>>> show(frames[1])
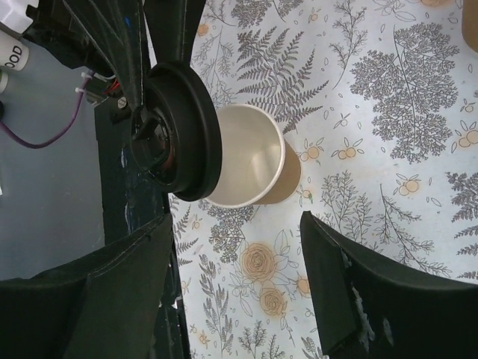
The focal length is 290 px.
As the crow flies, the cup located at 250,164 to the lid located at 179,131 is 182 mm.
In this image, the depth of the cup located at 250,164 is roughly 330 mm.
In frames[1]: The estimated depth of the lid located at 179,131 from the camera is 153 mm.
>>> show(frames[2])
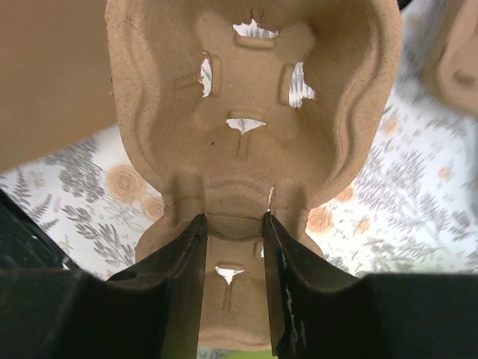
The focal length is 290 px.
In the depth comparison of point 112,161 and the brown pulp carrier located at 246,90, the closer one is the brown pulp carrier located at 246,90.
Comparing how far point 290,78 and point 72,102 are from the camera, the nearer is point 290,78.
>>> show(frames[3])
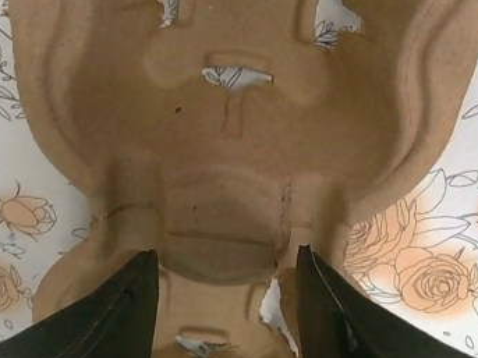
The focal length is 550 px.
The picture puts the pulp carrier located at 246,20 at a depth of 160 mm.
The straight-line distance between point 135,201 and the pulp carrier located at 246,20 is 62 mm.
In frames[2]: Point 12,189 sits 309 mm from the camera.
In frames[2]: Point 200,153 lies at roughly 141 mm from the camera.
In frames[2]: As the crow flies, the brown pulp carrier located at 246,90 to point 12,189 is 300 mm.
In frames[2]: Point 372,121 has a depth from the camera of 111 mm.
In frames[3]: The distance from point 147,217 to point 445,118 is 79 mm.
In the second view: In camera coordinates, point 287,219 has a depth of 141 mm.
